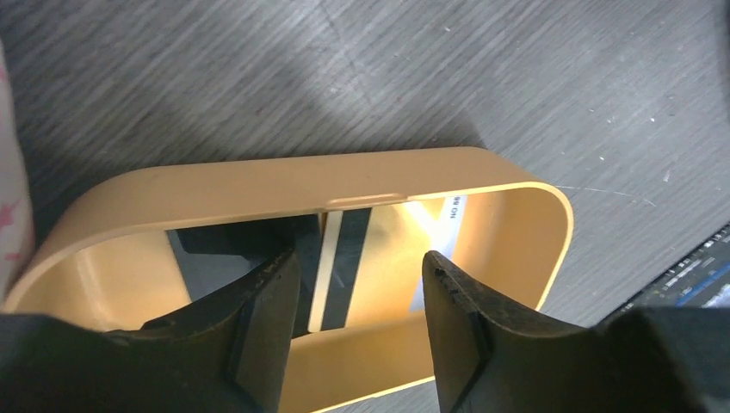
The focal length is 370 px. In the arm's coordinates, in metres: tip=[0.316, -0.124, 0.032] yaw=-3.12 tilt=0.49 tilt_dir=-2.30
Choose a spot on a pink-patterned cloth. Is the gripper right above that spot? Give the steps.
Pink-patterned cloth: pixel (21, 230)
Spot straight below the gripper: (350, 239)
Offset right in the image ≈ -0.086 m
Offset up in the image ≈ 0.046 m
Image right, in the arm's axes = (cos(yaw), sin(yaw)) = (cos(-3.12), sin(-3.12)) = (-1.000, -0.022)
Image up, in the arm's axes = (-sin(yaw), cos(yaw)) = (0.022, -1.000)
Move = offset right × image right + offset up × image up = -0.086 × (-1.000, -0.022) + 0.046 × (0.022, -1.000) = (0.087, -0.044) m
Target = tip + move = (0.316, -0.124) + (0.087, -0.044) = (0.403, -0.168) m
Distance to move = √(0.087² + (-0.044)²) = 0.097 m
Lined up (within 0.02 m)? 0.097 ≥ 0.02, so no
